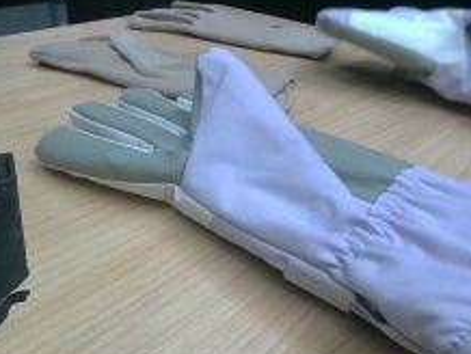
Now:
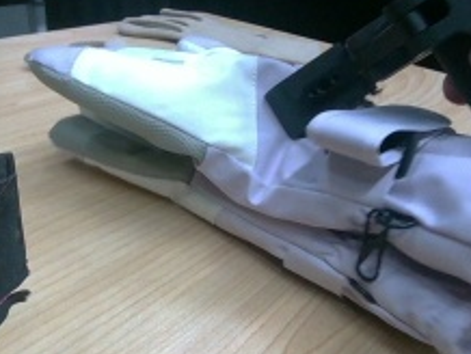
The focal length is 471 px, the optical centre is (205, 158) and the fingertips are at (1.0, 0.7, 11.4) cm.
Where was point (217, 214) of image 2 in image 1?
[212, 219]
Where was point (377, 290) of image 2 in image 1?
[386, 308]
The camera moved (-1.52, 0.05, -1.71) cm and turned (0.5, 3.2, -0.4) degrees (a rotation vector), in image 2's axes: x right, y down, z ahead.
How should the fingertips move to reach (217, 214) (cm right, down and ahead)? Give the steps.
In image 1: (212, 219)
Lens distortion: small
Without the rotation = (212, 219) rotated by (-0.5, -3.2, 0.4) degrees = (185, 223)
Parallax in x = 185 - 217 = -32 px
Pixels from centre = 185 - 205 = -20 px
Depth = (focal length * move right - pixels from centre * move ahead) / parallax = (471 * (-1.52) - (-20) * (-1.71)) / (-32) = (-715.92 - 34.2) / (-32) = -750.12 / (-32) = 23.4 cm
Right of the camera = (x - centre x) * depth / focal length = (217 - 205) * 23.4 / 471 = 0.6 cm
Down from the camera = (y - centre y) * depth / focal length = (214 - 158) * 23.4 / 471 = 2.8 cm
Offset = (right, down, depth) - fingertips = (0.6, 2.8, 23.4) - (1.0, 0.7, 11.4) = (-0.4, 2.1, 12.0) cm
Between the fingers? no
